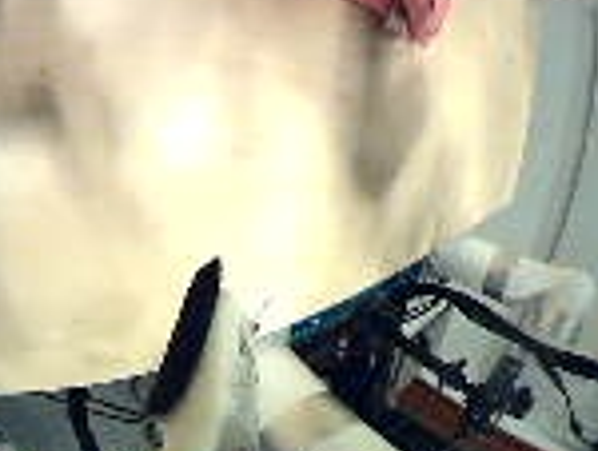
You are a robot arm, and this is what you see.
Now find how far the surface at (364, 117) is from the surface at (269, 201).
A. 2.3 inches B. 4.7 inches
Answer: B.
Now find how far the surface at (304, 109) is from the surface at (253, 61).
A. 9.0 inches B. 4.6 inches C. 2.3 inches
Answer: C.
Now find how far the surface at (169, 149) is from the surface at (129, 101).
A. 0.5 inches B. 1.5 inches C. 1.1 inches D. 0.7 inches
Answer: B.
